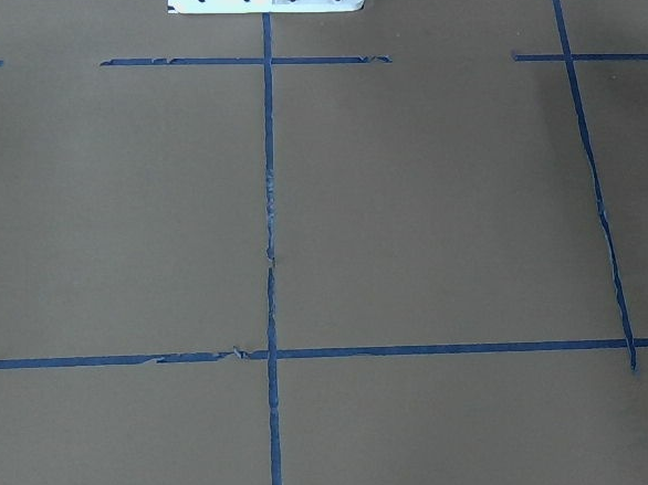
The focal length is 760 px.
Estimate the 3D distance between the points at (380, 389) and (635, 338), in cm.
29.8
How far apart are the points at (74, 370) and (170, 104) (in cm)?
35.5
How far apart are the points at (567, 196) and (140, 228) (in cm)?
51.4
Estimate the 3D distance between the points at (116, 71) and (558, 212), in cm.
58.2
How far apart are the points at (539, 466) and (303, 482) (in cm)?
24.8
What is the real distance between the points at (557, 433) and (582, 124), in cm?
40.4
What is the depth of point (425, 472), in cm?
78.9
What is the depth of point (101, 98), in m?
0.961
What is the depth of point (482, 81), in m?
1.005
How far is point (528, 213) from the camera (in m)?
0.923
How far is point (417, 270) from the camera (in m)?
0.885
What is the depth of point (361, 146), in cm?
95.2
